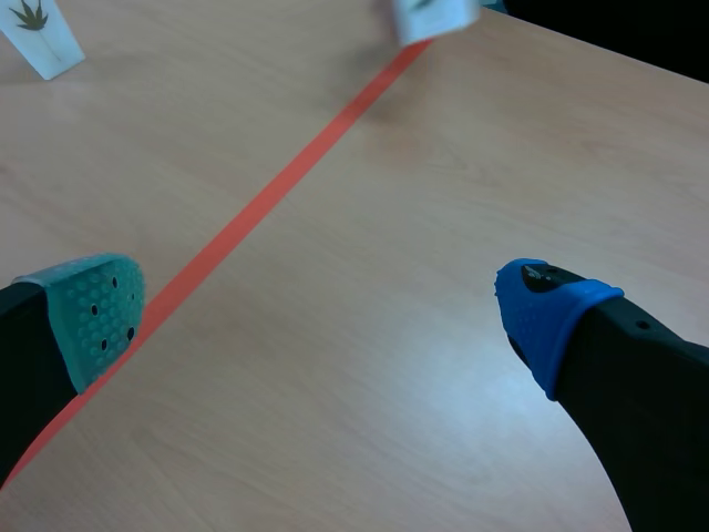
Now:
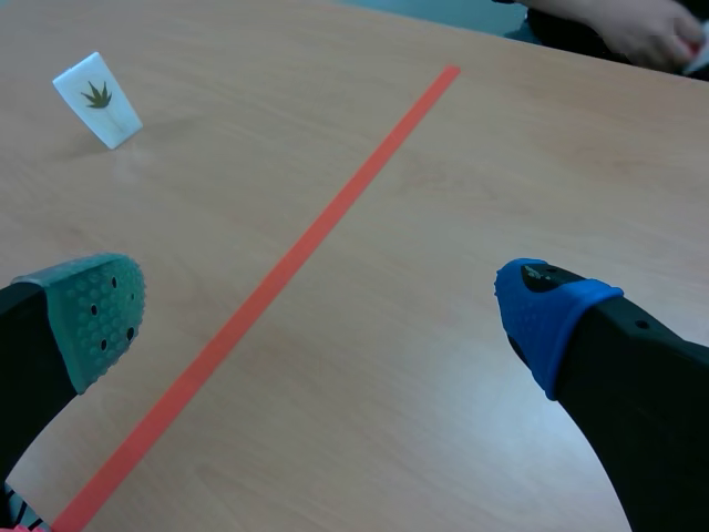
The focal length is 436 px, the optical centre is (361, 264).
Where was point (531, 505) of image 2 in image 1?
[483, 476]
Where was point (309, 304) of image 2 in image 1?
[265, 264]
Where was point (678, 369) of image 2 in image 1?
on the gripper
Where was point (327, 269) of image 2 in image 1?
[286, 229]
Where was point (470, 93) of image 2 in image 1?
[445, 61]
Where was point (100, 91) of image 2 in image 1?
[33, 10]
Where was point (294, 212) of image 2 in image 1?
[253, 166]
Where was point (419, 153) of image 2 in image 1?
[389, 117]
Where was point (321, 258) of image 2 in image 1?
[281, 217]
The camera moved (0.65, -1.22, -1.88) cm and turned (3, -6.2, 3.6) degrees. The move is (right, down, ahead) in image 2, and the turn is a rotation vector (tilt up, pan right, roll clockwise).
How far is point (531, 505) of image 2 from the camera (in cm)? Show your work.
Same point in image 1: (483, 476)
Lens distortion: small
Corrected for the turn = (483, 476) rotated by (-3, 6.2, -3.6) degrees = (555, 504)
Parallax in x = 555 − 531 = 24 px
Pixels from centre = 555 − 361 = 194 px
Depth = (focal length × move right − pixels from centre × move ahead) ÷ parallax = (436 × 0.65 − 194 × (-1.88)) ÷ 24 = (283.4 − (-364.72)) ÷ 24 = 648.12 ÷ 24 = 27.0 cm
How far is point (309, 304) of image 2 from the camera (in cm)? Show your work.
Same point in image 1: (265, 264)
Lens distortion: small
Corrected for the turn = (265, 264) rotated by (-3, 6.2, -3.6) degrees = (314, 291)
Parallax in y = 291 − 304 = -13 px
Pixels from centre = 291 − 264 = 27 px
Depth = (focal length × move down − pixels from centre × move ahead) ÷ parallax = (436 × (-1.22) − 27 × (-1.88)) ÷ (-13) = (-531.92 − (-50.76)) ÷ (-13) = -481.16 ÷ (-13) = 37.0 cm
